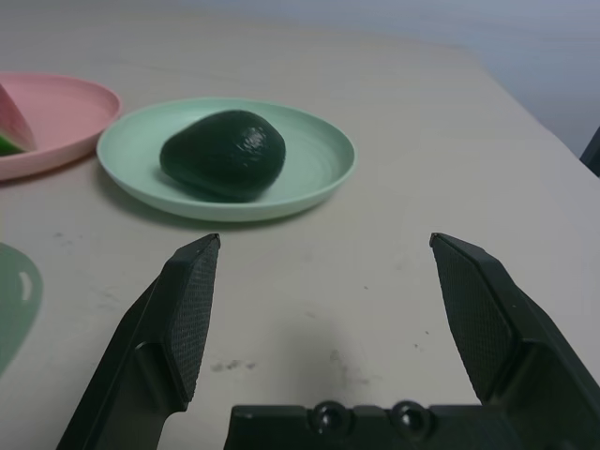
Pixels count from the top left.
Which has the larger depth value, the avocado at (x=228, y=157) or the mint green plate at (x=320, y=152)? Use a full sentence.

Of the avocado at (x=228, y=157) and the mint green plate at (x=320, y=152), the one sitting further away is the mint green plate.

Please compute the straight-line distance between the watermelon wedge at (x=15, y=131) and the mint green plate at (x=320, y=152). Measure in centimeters. Use a full sentence.

The estimated distance from the mint green plate at (x=320, y=152) to the watermelon wedge at (x=15, y=131) is 22.1 centimetres.

In this image, is the avocado at (x=228, y=157) narrower than 9.7 centimetres? Reply YES or NO.

YES

